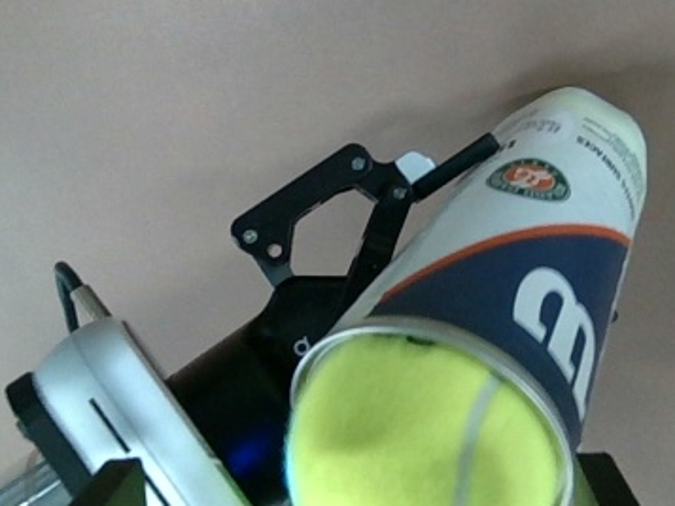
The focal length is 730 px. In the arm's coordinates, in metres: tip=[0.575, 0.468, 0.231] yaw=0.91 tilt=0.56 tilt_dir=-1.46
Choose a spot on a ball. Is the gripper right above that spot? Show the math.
Ball: pixel (424, 472)
Where the gripper would land: (369, 456)
Offset right in the picture ~ 0.013 m
Offset up in the picture ~ -0.002 m
Picture right, in the arm's axes = (cos(yaw), sin(yaw)) = (cos(0.91), sin(0.91)) = (0.614, 0.790)
Picture up, in the arm's axes = (-sin(yaw), cos(yaw)) = (-0.790, 0.614)
Move = offset right * picture right + offset up * picture up = 0.013 * (0.614, 0.790) + (-0.002) * (-0.790, 0.614) = (0.010, 0.009) m
Target = tip + move = (0.575, 0.468) + (0.010, 0.009) = (0.585, 0.477) m
Length of the move = sqrt(0.010**2 + 0.009**2) = 0.013 m
Lined up (within 0.02 m)? 0.013 < 0.02, so yes
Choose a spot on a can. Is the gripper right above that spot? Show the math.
Can: pixel (528, 286)
Where the gripper would land: (369, 456)
Offset right in the picture ~ 0.021 m
Offset up in the picture ~ 0.017 m
Picture right, in the arm's axes = (cos(yaw), sin(yaw)) = (cos(0.91), sin(0.91)) = (0.614, 0.790)
Picture up, in the arm's axes = (-sin(yaw), cos(yaw)) = (-0.790, 0.614)
Move = offset right * picture right + offset up * picture up = 0.021 * (0.614, 0.790) + 0.017 * (-0.790, 0.614) = (-0.001, 0.027) m
Target = tip + move = (0.575, 0.468) + (-0.001, 0.027) = (0.574, 0.495) m
Length of the move = sqrt((-0.001)**2 + 0.027**2) = 0.027 m
Lined up (within 0.02 m)? 0.027 >= 0.02, so no
